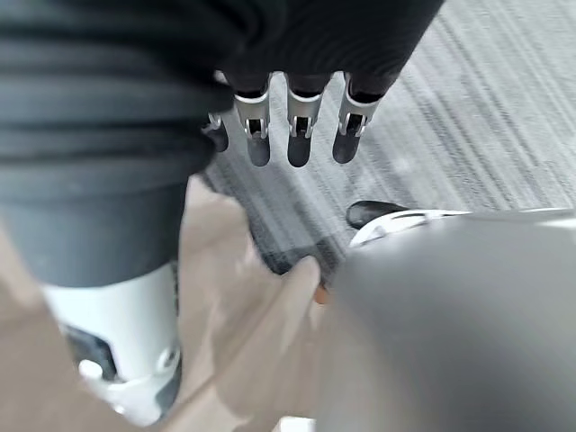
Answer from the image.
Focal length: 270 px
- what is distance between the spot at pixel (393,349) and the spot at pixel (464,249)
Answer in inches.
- About 2.8 inches.
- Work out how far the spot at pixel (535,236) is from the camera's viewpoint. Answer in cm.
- About 14.1 centimeters.
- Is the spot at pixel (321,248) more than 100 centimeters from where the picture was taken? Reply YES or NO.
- NO.
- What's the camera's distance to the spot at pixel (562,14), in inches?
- About 19.1 inches.
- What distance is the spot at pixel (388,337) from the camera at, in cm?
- About 13.6 centimeters.
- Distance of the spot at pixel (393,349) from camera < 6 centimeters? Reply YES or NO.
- NO.
